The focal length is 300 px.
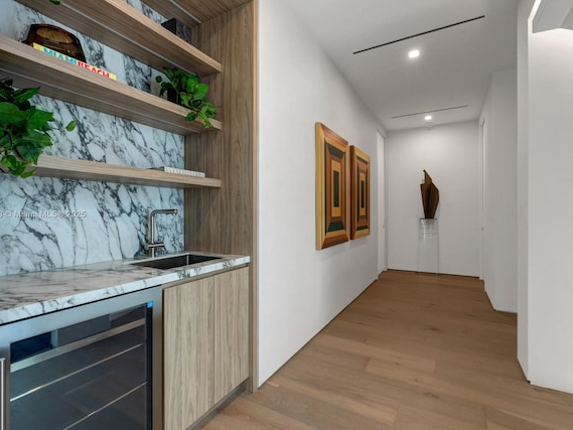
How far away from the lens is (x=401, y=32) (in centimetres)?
257

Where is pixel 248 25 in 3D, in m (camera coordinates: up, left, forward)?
(1.17, 0.24, 1.83)

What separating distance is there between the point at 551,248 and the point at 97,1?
2770mm

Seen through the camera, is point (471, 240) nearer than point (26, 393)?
No

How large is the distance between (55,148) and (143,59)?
2.43ft

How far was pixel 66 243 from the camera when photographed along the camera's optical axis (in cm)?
141

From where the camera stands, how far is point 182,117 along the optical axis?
1.66m

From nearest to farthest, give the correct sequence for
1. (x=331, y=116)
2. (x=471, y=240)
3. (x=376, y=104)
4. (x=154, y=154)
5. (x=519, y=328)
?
(x=154, y=154) → (x=519, y=328) → (x=331, y=116) → (x=376, y=104) → (x=471, y=240)

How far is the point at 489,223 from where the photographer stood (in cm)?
368

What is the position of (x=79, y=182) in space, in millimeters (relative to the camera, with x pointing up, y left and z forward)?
(163, 1052, 1479)

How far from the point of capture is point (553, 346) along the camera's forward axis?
1935 mm

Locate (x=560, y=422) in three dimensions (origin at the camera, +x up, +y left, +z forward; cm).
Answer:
(-112, -147, 164)

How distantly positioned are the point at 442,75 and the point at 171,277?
358 cm

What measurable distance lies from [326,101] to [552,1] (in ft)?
5.44

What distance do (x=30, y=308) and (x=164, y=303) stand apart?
1.62 ft

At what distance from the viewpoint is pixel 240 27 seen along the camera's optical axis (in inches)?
73.0

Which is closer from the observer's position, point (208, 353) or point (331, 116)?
point (208, 353)

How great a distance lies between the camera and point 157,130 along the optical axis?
1874 mm

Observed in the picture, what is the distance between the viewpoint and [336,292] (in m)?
3.20

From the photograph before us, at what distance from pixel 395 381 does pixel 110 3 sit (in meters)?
2.60

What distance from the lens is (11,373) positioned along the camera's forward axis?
83cm

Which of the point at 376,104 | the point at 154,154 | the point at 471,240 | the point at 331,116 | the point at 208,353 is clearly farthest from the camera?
the point at 471,240

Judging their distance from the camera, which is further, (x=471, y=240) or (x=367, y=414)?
(x=471, y=240)
